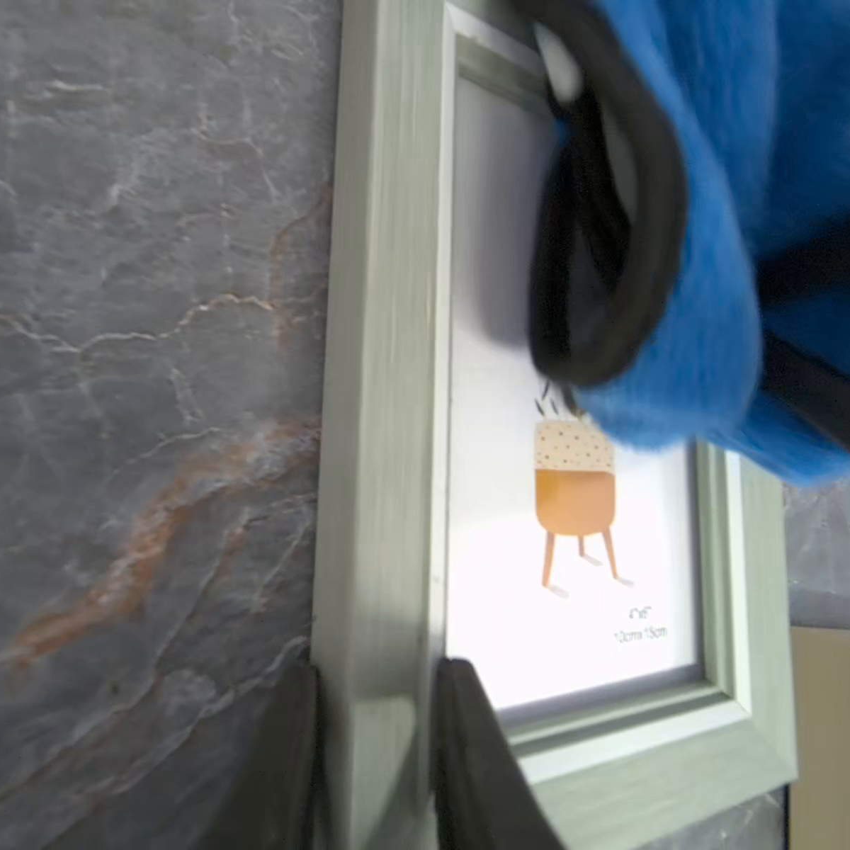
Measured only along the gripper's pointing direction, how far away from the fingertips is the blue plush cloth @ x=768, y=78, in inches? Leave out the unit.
1.8

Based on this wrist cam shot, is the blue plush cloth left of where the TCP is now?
no

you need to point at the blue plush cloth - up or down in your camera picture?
up

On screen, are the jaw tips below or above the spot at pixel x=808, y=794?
above

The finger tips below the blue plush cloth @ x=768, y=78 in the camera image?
yes

